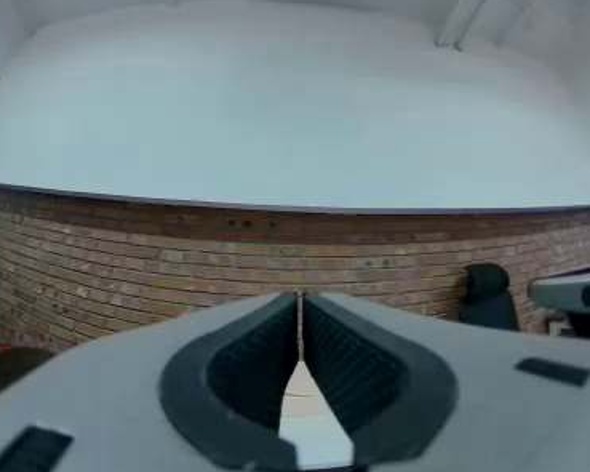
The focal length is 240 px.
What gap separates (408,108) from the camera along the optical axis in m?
1.134

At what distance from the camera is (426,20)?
1.301 meters

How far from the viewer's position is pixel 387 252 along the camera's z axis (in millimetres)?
1115

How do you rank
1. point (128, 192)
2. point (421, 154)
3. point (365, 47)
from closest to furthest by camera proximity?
1. point (128, 192)
2. point (421, 154)
3. point (365, 47)

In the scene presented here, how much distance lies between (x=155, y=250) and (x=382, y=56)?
173.2 cm

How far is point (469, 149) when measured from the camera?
3.645 feet

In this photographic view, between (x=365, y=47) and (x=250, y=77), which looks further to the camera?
(x=365, y=47)

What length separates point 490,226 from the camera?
3.835 ft

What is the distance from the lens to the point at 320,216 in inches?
44.43

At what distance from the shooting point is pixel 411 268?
1.105 m

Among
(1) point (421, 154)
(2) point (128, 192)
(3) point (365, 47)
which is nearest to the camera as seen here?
(2) point (128, 192)

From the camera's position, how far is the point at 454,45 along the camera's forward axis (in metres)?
1.296

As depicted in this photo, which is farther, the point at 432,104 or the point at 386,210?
the point at 432,104

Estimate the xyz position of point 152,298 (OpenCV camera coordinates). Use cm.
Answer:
(-62.1, 30.1, 100.4)

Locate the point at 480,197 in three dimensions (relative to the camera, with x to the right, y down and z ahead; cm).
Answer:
(95.6, -14.9, 105.4)

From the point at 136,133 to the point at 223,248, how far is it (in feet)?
2.377

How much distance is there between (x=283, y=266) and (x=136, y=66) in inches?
57.75

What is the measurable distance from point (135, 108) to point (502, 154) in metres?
2.155

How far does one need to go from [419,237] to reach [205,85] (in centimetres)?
137.9

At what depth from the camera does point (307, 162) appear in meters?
1.026

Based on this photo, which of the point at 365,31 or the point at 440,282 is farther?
the point at 365,31

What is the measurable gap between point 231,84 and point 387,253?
3.894 ft

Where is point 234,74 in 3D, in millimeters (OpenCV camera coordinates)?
(-346, -874, 1096)
